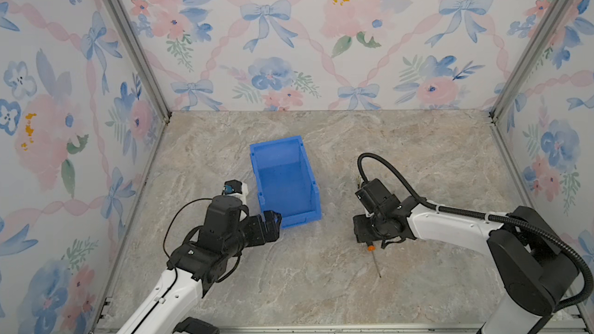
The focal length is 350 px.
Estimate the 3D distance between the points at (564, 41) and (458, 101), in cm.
35.3
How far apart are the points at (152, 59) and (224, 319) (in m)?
0.793
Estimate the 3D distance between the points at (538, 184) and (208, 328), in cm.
99.1
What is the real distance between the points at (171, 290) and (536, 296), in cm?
51.9
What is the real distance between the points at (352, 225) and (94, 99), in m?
0.742
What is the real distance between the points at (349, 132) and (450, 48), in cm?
40.7
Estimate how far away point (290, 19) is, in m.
0.989
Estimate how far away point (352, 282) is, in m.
0.864
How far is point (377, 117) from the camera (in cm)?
121.7
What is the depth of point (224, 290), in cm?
85.1
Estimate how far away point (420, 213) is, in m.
0.642
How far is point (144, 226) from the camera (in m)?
0.962
